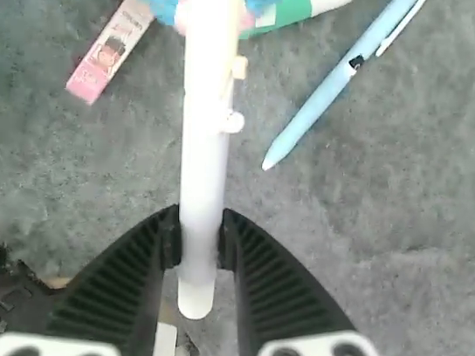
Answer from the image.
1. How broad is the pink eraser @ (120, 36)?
0.6 inches
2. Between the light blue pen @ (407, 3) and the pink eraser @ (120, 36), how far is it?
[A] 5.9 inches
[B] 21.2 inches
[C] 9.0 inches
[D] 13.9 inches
A
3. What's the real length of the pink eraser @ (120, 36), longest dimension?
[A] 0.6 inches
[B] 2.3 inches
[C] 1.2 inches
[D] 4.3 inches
B
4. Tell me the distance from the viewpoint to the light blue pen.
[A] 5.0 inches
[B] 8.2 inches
B
